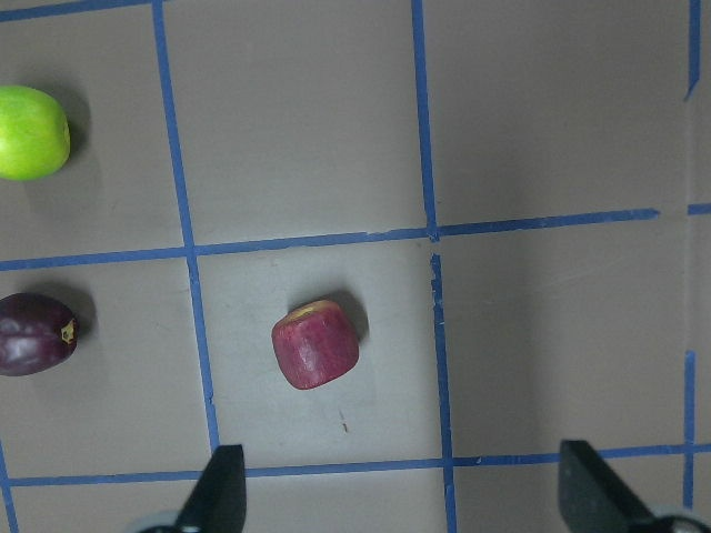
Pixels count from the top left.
Q: From the camera's view, to sweep the lime green apple at [33, 119] away from the gripper, do you sweep to the left?
A: yes
Q: Suppose the lime green apple at [33, 119] gets nudged to the right in the picture; would it end up more centred?
A: yes
